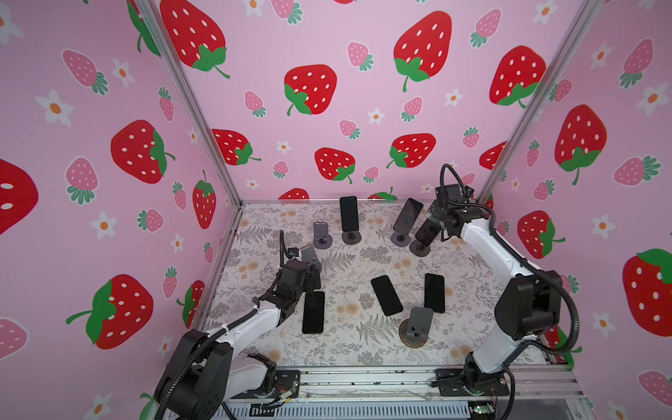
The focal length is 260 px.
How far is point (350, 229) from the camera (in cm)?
104.7
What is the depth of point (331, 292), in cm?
94.1
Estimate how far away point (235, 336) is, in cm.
47.7
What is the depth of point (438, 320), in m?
0.878
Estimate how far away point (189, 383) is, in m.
0.426
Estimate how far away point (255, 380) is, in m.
0.623
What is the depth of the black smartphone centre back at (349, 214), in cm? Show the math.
Real span ≈ 14.5 cm
Edges: (348, 196), (350, 231)
Span in pixels = √((350 − 348)² + (231 − 196)²) = 35 px
Depth = focal length × real span ÷ span in pixels = 260 × 14.5 ÷ 35 = 107.7 cm
